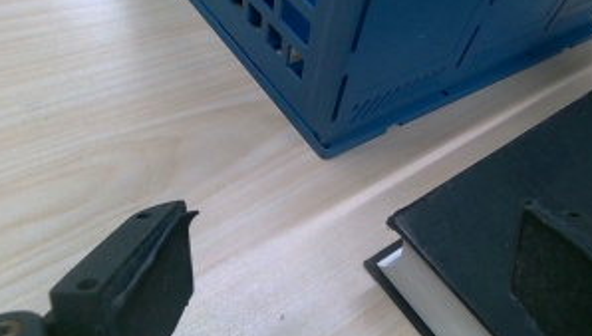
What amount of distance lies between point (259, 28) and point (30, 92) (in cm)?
10.9

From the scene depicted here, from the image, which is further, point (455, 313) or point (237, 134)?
point (237, 134)

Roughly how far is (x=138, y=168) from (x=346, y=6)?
10.7 cm

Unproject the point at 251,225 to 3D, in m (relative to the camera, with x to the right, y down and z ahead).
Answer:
(-0.018, 0.024, 0.176)

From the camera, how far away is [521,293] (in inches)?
3.50

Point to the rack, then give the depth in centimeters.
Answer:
(416, 48), 18.6 centimeters

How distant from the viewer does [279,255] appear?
170 millimetres

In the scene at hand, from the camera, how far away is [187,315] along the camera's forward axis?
0.150 m

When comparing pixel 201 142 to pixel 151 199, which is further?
pixel 201 142

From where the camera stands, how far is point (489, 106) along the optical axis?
245 millimetres

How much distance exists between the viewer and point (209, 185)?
0.607ft

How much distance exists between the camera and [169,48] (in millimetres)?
234

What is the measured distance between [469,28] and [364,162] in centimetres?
7.8

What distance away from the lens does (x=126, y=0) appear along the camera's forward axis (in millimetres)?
254

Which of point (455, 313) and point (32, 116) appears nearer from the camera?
point (455, 313)

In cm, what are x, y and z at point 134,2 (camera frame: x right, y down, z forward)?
(-9.2, -9.3, 25.4)

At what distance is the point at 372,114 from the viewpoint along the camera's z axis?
205mm

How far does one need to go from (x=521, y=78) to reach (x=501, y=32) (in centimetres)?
5.4
